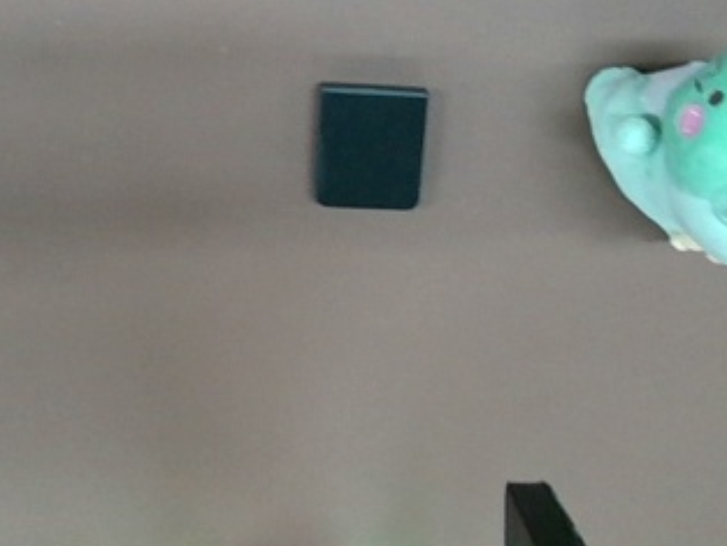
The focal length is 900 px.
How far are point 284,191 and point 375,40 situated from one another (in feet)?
0.40

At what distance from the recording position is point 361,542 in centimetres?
73.9

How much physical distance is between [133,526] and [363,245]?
0.30m

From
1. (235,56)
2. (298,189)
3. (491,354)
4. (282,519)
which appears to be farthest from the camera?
(282,519)

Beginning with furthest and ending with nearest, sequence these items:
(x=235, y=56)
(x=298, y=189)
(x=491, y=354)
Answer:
(x=491, y=354)
(x=298, y=189)
(x=235, y=56)

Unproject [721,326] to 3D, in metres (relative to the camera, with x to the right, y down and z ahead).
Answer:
(0.257, 0.037, 0.675)

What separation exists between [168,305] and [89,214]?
87 millimetres

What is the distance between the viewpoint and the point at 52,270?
0.64 metres

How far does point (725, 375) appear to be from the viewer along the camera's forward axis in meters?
0.69

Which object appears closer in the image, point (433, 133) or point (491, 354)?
point (433, 133)

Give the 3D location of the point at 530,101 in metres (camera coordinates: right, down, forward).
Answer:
(0.111, -0.115, 0.602)

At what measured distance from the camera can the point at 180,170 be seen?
0.61 m

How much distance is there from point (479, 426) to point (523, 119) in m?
0.24

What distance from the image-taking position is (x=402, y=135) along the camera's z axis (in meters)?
0.60

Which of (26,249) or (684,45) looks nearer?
(684,45)

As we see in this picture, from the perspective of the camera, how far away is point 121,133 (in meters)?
0.60

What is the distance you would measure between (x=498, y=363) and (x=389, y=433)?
0.10 metres

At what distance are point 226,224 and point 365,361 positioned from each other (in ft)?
0.48

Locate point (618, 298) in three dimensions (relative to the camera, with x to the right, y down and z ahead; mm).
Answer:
(182, 17, 662)

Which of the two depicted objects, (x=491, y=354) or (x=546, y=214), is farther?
(x=491, y=354)

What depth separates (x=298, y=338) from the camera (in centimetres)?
66.5

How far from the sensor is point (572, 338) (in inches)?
26.52

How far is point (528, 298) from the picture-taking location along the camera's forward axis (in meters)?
0.66
